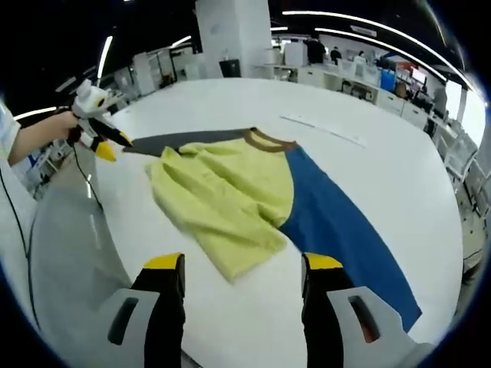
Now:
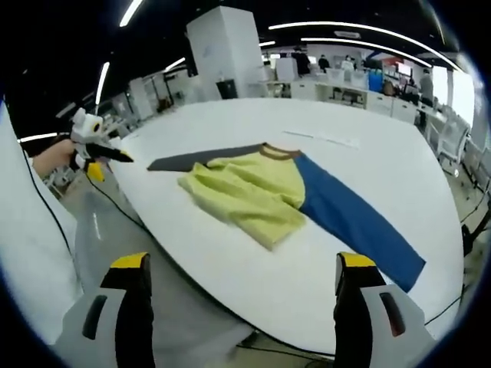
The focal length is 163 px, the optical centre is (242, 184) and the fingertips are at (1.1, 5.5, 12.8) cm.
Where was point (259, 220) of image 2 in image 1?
[223, 237]
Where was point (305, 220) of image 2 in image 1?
[285, 245]
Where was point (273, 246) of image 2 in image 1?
[233, 279]
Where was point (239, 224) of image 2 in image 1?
[198, 238]
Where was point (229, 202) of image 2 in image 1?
[186, 207]
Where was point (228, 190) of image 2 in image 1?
[192, 188]
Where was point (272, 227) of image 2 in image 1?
[237, 250]
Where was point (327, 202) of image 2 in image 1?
[322, 220]
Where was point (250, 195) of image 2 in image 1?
[217, 200]
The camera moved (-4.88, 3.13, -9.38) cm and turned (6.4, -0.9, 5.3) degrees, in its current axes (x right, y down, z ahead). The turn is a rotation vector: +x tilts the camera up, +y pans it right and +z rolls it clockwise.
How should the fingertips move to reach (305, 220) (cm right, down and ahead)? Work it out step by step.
Match in image 1: (285, 245)
Lens distortion: small
Corrected for the turn = (285, 245) rotated by (-6.4, 0.9, -5.3) degrees = (297, 262)
Shift in y = 262 - 220 = 42 px
Pixels from centre = 262 - 184 = 78 px
Depth = (focal length · move down - pixels from centre · move ahead) / shift = (163 · 3.13 - 78 · (-9.38)) / 42 = (510.19 - (-731.64)) / 42 = 1241.83 / 42 = 29.6 cm
Right of the camera ≈ 12.1 cm
Down from the camera ≈ 7.1 cm
From the fingertips = (right, down, depth) - fingertips = (12.1, 7.1, 29.6) - (1.1, 5.5, 12.8) = (11.0, 1.6, 16.8) cm
Between the fingers? no
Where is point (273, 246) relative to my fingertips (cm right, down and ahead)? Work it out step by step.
Match in image 1: (233, 279)
Lens distortion: too large to triangulate
Depth by eye ≈ 26.1 cm
Right of the camera ≈ 5.2 cm
Down from the camera ≈ 10.7 cm
From the fingertips = (right, down, depth) - fingertips = (5.2, 10.7, 26.1) - (1.1, 5.5, 12.8) = (4.1, 5.2, 13.3) cm
Between the fingers? no
